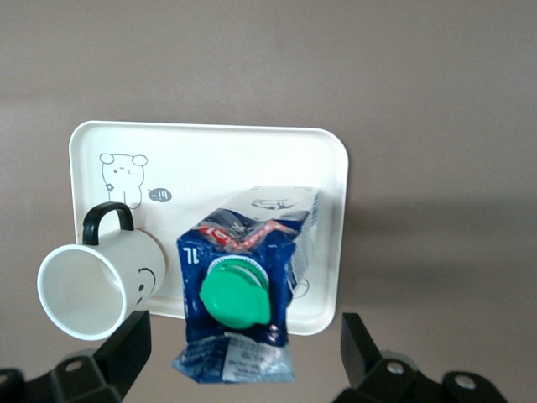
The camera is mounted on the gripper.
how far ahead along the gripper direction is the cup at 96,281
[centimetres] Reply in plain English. The cup at 96,281 lies ahead of the gripper tips, along the gripper axis, by 18.7 cm.
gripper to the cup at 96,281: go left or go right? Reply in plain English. The lateral correction needed for the cup at 96,281 is to the left.
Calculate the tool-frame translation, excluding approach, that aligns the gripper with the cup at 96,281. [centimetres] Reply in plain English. To center the cup at 96,281 on the tool axis, the gripper moves 17.8 cm left and 4.8 cm down.
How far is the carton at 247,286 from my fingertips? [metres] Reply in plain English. The Euclidean distance from the gripper fingertips to the carton at 247,286 is 0.027 m.
